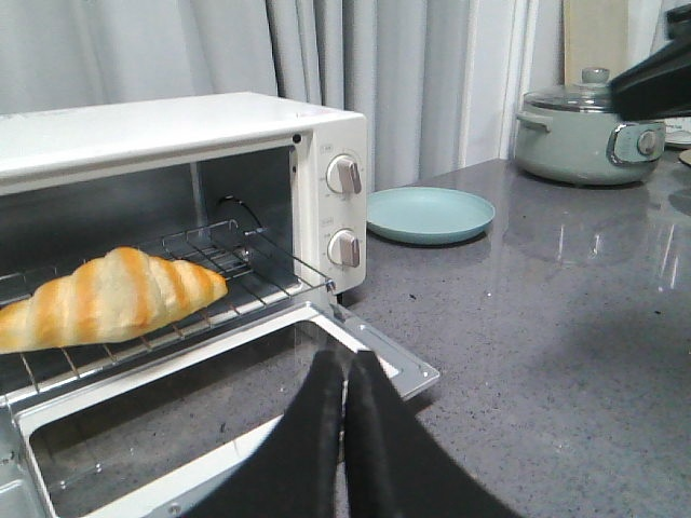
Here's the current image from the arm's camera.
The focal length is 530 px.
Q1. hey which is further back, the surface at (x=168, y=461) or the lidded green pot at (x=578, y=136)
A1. the lidded green pot at (x=578, y=136)

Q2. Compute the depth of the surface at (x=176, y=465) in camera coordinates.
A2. approx. 370 millimeters

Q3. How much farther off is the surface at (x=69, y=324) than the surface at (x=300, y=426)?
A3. approx. 258 millimeters

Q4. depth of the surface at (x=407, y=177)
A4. approx. 882 millimeters

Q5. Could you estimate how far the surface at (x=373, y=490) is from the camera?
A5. approx. 66 millimeters

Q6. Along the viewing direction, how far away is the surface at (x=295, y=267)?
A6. approx. 483 millimeters

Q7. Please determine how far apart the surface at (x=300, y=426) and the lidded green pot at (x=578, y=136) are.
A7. approx. 855 millimeters

